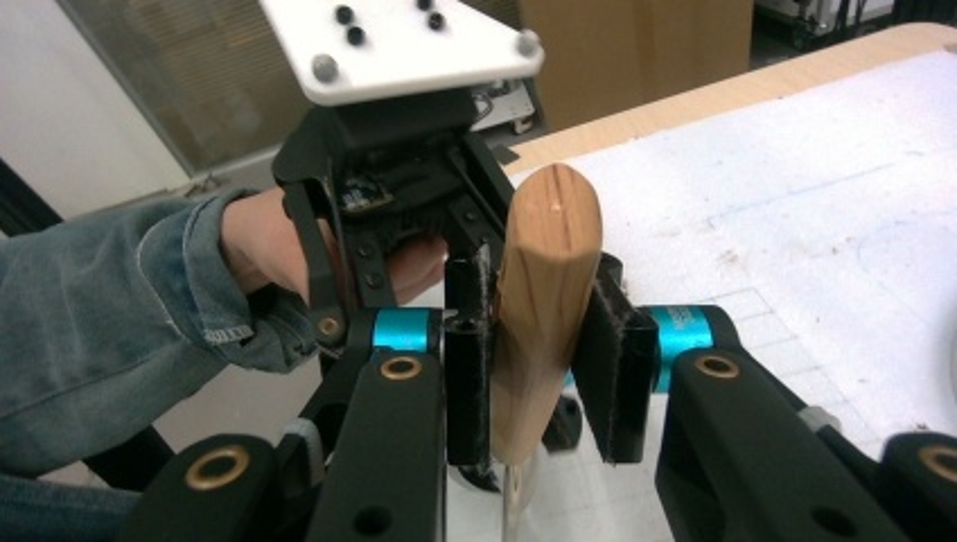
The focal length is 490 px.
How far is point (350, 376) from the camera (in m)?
0.077
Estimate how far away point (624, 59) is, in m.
1.682
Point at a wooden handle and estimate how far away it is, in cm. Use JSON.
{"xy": [554, 235], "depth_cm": 7.8}
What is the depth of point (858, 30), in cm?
166.3
